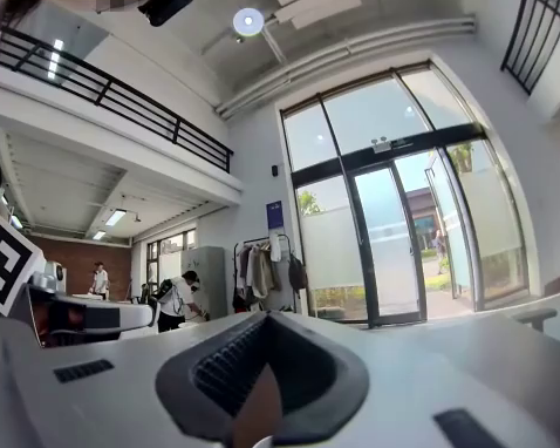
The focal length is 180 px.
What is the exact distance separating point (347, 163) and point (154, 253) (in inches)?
246.61

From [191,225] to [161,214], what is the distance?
0.87m

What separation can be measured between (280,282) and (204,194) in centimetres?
188.9

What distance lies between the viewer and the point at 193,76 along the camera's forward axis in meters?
2.90

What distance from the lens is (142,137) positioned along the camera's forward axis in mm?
1722

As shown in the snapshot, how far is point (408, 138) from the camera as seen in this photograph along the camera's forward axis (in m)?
2.28

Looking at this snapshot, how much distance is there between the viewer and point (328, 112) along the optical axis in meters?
3.07

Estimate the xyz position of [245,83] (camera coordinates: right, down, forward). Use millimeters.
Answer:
(-830, -3584, 3766)

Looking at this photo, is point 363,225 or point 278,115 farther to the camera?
point 278,115

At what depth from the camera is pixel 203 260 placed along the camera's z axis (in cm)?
300.5

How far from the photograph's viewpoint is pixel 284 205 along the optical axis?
289.0cm

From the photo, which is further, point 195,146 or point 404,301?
point 195,146

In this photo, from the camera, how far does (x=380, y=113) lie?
8.471 feet

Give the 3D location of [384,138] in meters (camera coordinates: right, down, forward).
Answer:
(1.683, -1.346, 2.463)

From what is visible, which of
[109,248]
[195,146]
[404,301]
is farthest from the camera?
[109,248]

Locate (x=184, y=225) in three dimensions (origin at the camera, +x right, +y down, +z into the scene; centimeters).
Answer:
(-253.9, 4.4, 431.6)

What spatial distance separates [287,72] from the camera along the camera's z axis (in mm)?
2938

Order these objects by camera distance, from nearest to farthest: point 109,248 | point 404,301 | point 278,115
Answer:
point 404,301
point 278,115
point 109,248

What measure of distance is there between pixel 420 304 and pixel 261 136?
393.2cm

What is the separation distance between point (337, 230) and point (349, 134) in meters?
1.69

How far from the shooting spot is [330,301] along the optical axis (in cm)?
256.7

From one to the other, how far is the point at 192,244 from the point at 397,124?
199.91 inches

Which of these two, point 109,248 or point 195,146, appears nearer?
point 195,146
